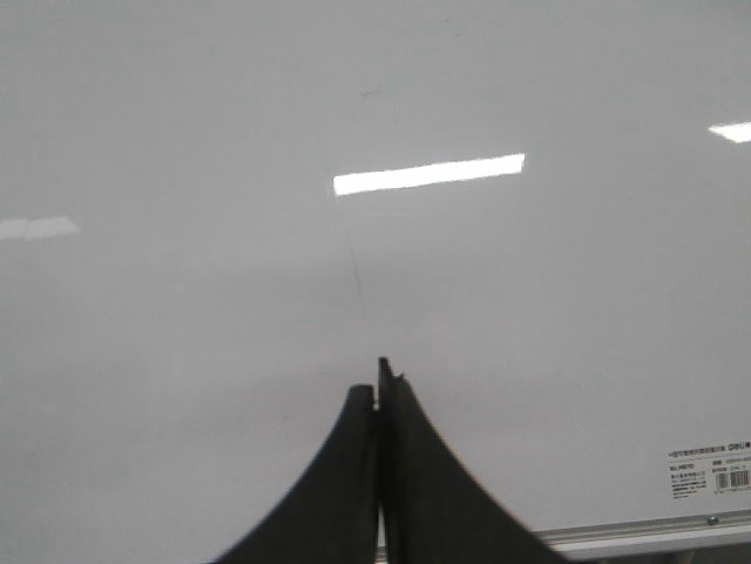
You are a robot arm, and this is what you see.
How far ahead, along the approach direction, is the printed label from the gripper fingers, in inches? 6.2
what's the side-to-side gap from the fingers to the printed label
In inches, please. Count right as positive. +6.9
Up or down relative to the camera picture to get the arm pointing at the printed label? down
